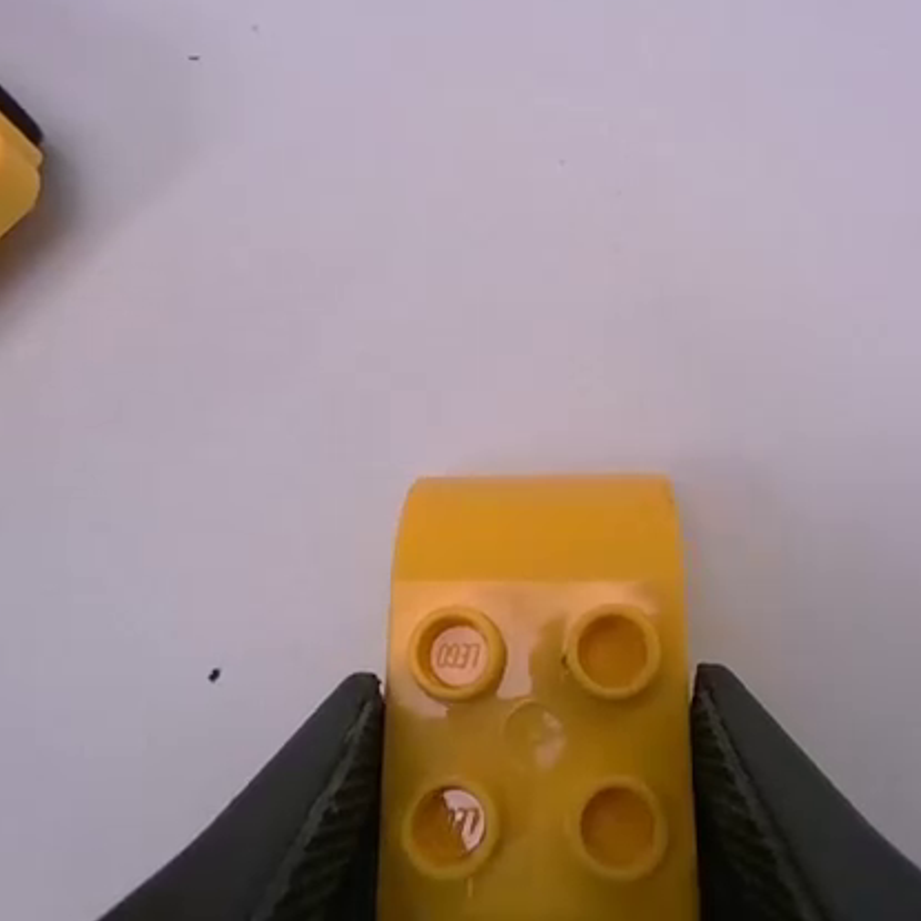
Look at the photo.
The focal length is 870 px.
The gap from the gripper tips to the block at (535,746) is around 0.009 m.
